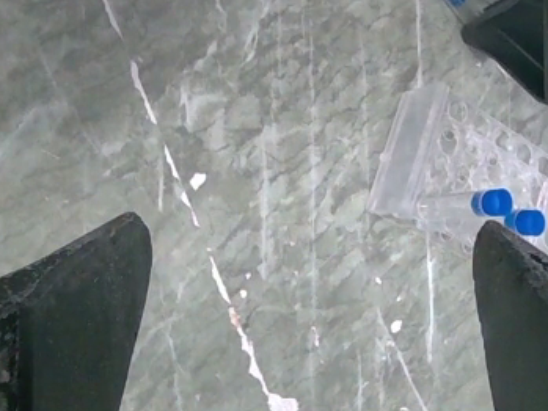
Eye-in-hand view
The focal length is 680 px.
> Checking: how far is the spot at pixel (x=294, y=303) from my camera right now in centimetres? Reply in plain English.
Seen from the camera, the spot at pixel (x=294, y=303) lies at a depth of 35.6 cm.
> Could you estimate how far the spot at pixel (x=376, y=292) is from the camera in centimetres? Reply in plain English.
The estimated depth of the spot at pixel (x=376, y=292) from the camera is 37.8 cm.
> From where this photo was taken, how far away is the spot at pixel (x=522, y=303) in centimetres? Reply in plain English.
The estimated depth of the spot at pixel (x=522, y=303) from the camera is 10.8 cm.
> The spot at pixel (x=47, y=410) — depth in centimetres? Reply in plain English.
From the viewpoint of this photo, the spot at pixel (x=47, y=410) is 10.2 cm away.
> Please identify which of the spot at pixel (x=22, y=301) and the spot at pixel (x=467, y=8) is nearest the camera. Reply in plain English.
Measured from the camera, the closer of the spot at pixel (x=22, y=301) and the spot at pixel (x=467, y=8) is the spot at pixel (x=22, y=301).
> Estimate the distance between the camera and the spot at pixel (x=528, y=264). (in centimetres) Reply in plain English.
The spot at pixel (x=528, y=264) lies at roughly 10.9 cm from the camera.
